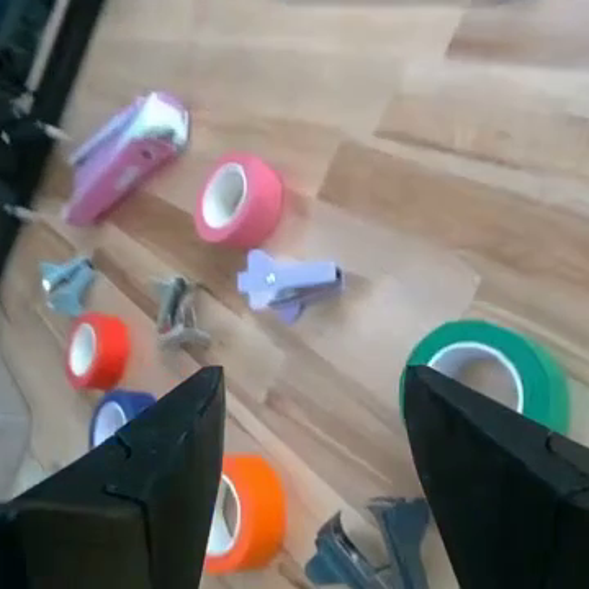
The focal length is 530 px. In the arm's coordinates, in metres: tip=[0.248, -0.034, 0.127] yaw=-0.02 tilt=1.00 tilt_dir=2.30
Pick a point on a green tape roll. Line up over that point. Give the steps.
Green tape roll: pixel (463, 342)
Spot straight below the gripper: (565, 420)
Offset right in the image: about -0.027 m
Offset up in the image: about 0.031 m
Image right, in the arm's axes = (cos(yaw), sin(yaw)) = (cos(-0.02), sin(-0.02)) = (1.000, -0.020)
Image up, in the arm's axes = (-sin(yaw), cos(yaw)) = (0.020, 1.000)
Move = offset right * image right + offset up * image up = -0.027 * (1.000, -0.020) + 0.031 * (0.020, 1.000) = (-0.026, 0.032) m
New position = tip + move = (0.248, -0.034) + (-0.026, 0.032) = (0.222, -0.002) m
Distance to move = sqrt((-0.026)^2 + 0.032^2) = 0.041 m
Already lined up (within 0.02 m)? 0.041 >= 0.02, so no
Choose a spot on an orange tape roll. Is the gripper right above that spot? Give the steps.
Orange tape roll: pixel (100, 342)
Spot straight below the gripper: (565, 420)
Offset right in the image: about -0.322 m
Offset up in the image: about 0.075 m
Image right, in the arm's axes = (cos(yaw), sin(yaw)) = (cos(-0.02), sin(-0.02)) = (1.000, -0.020)
Image up, in the arm's axes = (-sin(yaw), cos(yaw)) = (0.020, 1.000)
Move = offset right * image right + offset up * image up = -0.322 * (1.000, -0.020) + 0.075 * (0.020, 1.000) = (-0.321, 0.081) m
New position = tip + move = (0.248, -0.034) + (-0.321, 0.081) = (-0.073, 0.047) m
Distance to move = sqrt((-0.321)^2 + 0.081^2) = 0.331 m
Lined up (within 0.02 m)? 0.331 >= 0.02, so no
